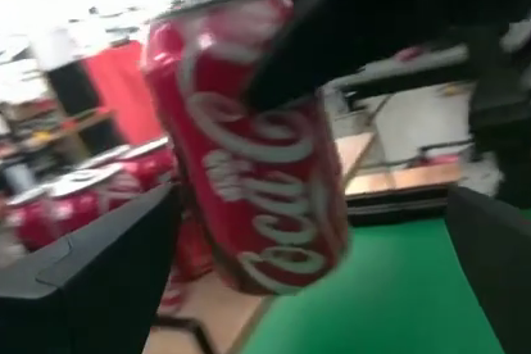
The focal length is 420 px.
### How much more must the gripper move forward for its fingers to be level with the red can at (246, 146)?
4.0 cm more.

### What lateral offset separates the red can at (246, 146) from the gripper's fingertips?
I'd say 2.1 cm to the left.

